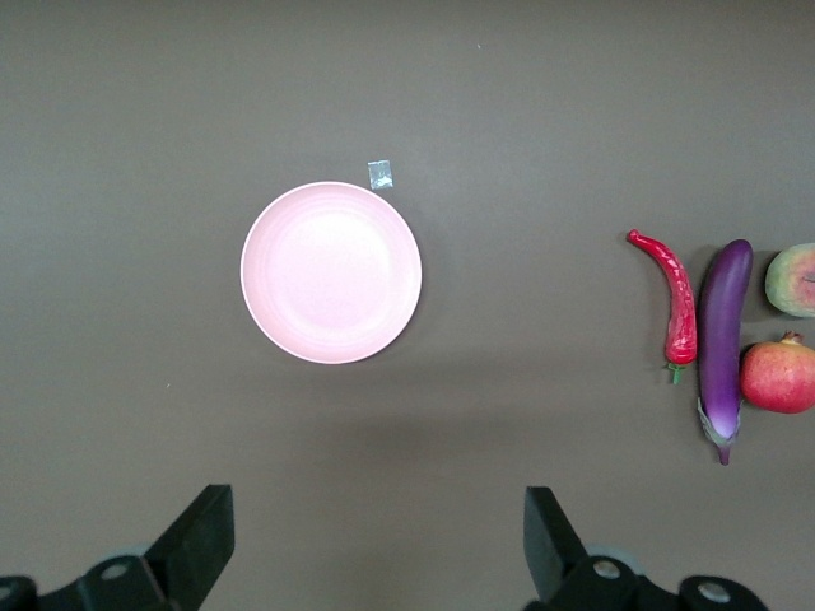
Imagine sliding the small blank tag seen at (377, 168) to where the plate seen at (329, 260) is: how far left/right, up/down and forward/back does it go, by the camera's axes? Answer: 5 centimetres to the left, 10 centimetres down and 1 centimetre forward
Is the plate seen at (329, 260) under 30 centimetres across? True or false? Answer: true
